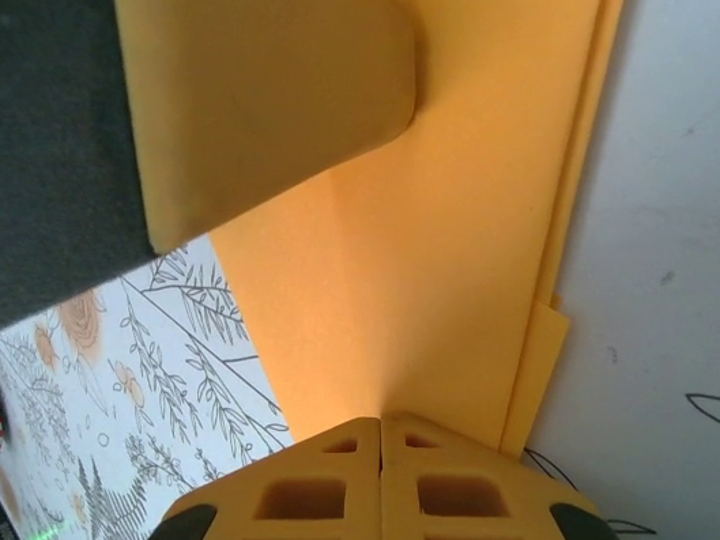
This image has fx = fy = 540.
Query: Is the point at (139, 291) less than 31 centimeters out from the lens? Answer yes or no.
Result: yes
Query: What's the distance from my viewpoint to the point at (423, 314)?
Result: 8.3 centimeters
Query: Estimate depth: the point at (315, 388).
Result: 10.7 centimeters
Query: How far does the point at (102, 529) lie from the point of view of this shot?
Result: 23.8 centimeters
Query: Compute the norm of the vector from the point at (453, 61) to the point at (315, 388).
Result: 6.7 centimeters
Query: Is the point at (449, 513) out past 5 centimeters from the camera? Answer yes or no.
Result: yes
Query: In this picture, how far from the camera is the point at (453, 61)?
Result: 6.9 centimeters
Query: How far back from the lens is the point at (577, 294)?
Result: 6.7 centimeters
